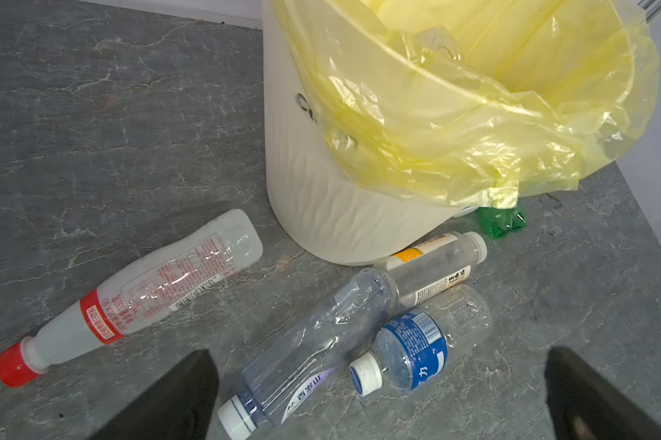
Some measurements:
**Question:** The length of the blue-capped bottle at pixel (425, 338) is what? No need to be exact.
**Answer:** Best guess, 163 millimetres.

